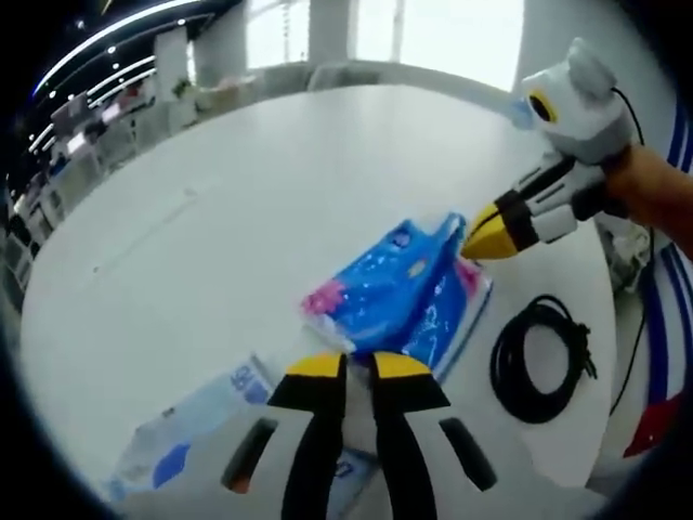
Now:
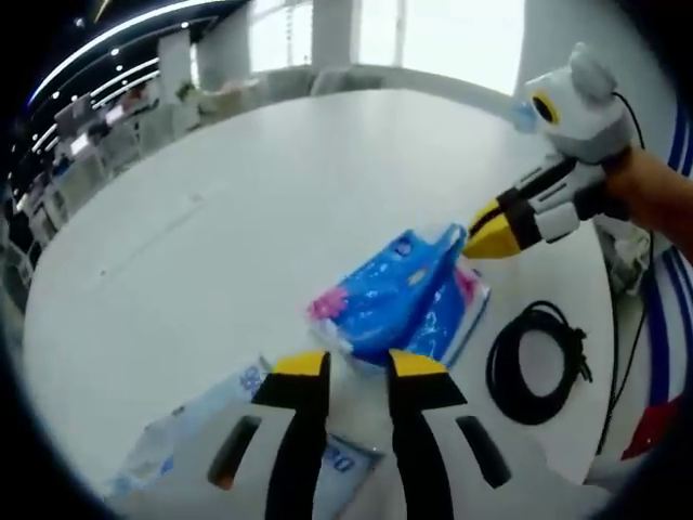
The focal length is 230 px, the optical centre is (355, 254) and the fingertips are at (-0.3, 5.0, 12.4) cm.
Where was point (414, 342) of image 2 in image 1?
[414, 339]
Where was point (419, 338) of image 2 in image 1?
[420, 334]
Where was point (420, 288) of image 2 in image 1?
[422, 280]
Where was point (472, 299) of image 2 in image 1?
[475, 291]
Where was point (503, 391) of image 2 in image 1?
[507, 388]
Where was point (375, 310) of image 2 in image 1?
[374, 304]
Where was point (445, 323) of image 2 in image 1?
[446, 318]
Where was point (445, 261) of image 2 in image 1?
[445, 252]
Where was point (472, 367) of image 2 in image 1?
[475, 364]
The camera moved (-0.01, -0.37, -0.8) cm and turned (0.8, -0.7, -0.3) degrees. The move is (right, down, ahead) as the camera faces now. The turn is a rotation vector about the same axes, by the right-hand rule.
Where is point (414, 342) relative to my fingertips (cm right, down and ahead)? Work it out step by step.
Same point in image 1: (414, 339)
Lens distortion: small
With the camera's turn undone = (414, 339) rotated by (-0.8, 0.7, 0.3) degrees = (417, 343)
Shift in x = 417 − 414 = 3 px, too small to triangulate
Estimated depth ≈ 14.9 cm
Right of the camera ≈ 4.1 cm
Down from the camera ≈ 6.2 cm
From the fingertips = (right, down, depth) − fingertips = (4.1, 6.2, 14.9) − (-0.3, 5.0, 12.4) = (4.4, 1.2, 2.5) cm
Between the fingers? no
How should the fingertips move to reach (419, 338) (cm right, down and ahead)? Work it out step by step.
Same point in image 1: (420, 334)
Lens distortion: small
With the camera's turn undone = (420, 334) rotated by (-0.8, 0.7, 0.3) degrees = (423, 338)
Shift in x = 423 − 419 = 4 px, too small to triangulate
Estimated depth ≈ 15.0 cm
Right of the camera ≈ 4.5 cm
Down from the camera ≈ 5.9 cm
From the fingertips = (right, down, depth) − fingertips = (4.5, 5.9, 15.0) − (-0.3, 5.0, 12.4) = (4.8, 0.9, 2.6) cm
Between the fingers? no
